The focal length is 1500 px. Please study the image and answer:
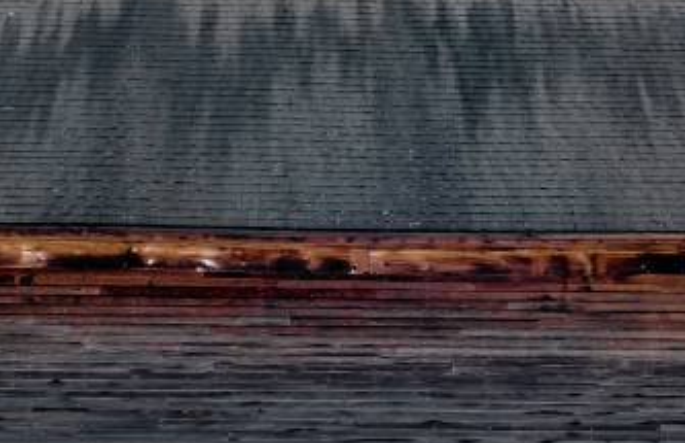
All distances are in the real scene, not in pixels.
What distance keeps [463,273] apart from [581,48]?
3.66 meters

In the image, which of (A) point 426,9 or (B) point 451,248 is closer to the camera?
(B) point 451,248

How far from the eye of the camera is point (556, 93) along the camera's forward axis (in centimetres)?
1731

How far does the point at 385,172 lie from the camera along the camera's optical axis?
52.6ft

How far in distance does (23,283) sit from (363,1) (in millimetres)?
5669

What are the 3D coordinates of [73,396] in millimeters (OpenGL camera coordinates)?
(-2773, -1798, -15391)

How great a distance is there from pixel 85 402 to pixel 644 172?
6447 millimetres

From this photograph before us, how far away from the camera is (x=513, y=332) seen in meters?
15.9

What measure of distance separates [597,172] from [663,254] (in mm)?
1138

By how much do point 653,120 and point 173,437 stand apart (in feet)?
21.1

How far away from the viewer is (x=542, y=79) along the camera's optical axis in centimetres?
1749

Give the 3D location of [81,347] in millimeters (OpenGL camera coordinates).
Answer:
(-2713, -1302, -15525)

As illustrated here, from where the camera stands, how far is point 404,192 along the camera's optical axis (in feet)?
51.8

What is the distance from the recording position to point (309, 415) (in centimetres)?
1548

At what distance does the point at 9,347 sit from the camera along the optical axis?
15481 mm

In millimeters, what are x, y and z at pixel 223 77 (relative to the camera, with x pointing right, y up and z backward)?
(-1372, 1657, -17174)

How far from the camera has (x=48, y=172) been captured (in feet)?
51.8

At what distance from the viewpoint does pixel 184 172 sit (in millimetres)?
15873

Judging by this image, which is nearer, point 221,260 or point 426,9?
point 221,260

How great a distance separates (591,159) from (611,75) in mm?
1630
